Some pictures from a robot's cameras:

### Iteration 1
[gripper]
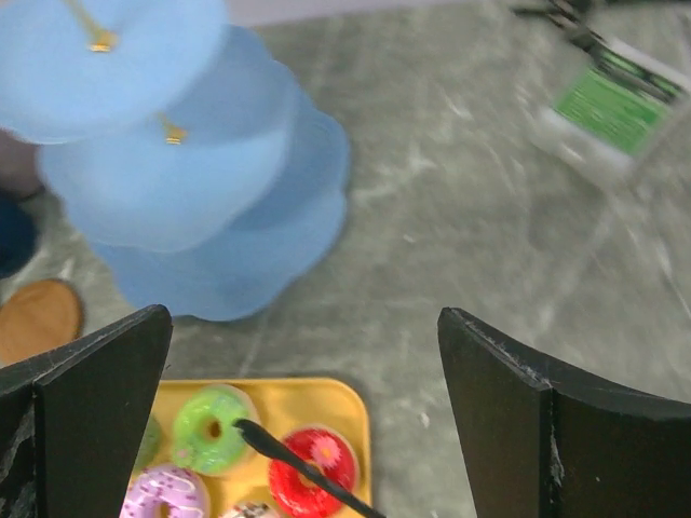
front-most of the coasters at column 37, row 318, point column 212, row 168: point column 212, row 168
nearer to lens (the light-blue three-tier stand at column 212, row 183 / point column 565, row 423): point column 565, row 423
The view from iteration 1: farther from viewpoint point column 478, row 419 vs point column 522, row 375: point column 478, row 419
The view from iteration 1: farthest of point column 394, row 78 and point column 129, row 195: point column 394, row 78

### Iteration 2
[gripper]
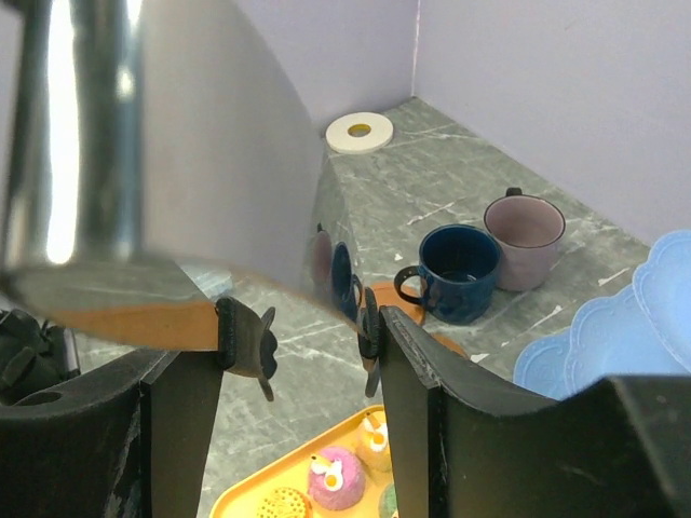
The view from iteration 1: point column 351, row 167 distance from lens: 17.9 inches
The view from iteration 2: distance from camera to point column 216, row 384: 5.1 inches
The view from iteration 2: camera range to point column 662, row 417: 1.3 inches
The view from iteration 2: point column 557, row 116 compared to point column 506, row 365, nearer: point column 506, row 365
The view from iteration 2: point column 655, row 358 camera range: 15.9 inches
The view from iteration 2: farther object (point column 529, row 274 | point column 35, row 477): point column 529, row 274
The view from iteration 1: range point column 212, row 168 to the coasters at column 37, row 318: 9.6 inches
